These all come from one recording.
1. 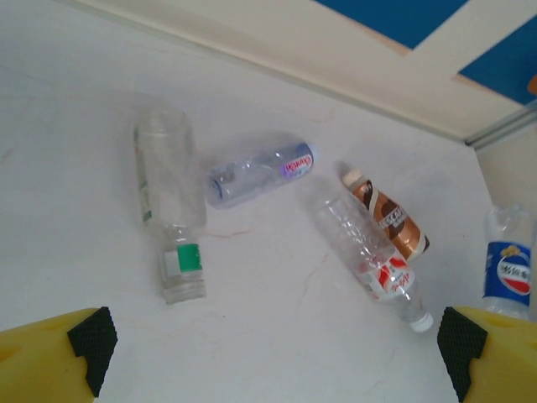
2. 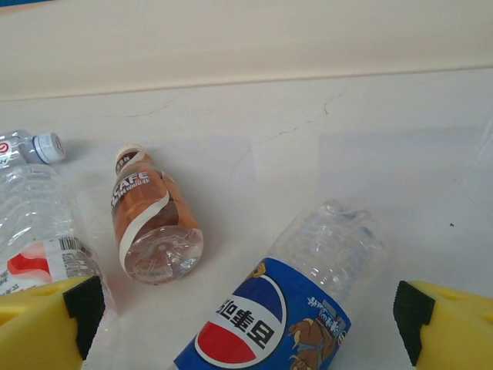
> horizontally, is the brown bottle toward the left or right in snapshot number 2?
left
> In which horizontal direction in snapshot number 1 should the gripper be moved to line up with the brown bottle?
right
